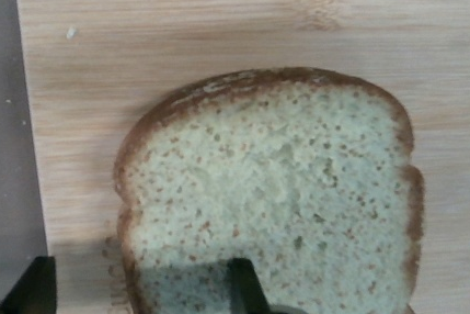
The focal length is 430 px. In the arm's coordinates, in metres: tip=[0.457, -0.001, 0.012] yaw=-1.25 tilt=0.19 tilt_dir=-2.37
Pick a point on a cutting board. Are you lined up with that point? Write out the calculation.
Cutting board: pixel (110, 45)
Where the gripper would land: (144, 278)
Offset right in the picture ≈ -0.008 m
Offset up in the picture ≈ 0.089 m
Picture right, in the arm's axes = (cos(yaw), sin(yaw)) = (cos(-1.25), sin(-1.25)) = (0.315, -0.949)
Picture up, in the arm's axes = (-sin(yaw), cos(yaw)) = (0.949, 0.315)
Move = offset right × picture right + offset up × picture up = -0.008 × (0.315, -0.949) + 0.089 × (0.949, 0.315) = (0.082, 0.036) m
Target = tip + move = (0.457, -0.001) + (0.082, 0.036) = (0.539, 0.035) m
Distance to move = √(0.082² + 0.036²) = 0.090 m
Lined up (within 0.02 m)? 0.090 ≥ 0.02, so no
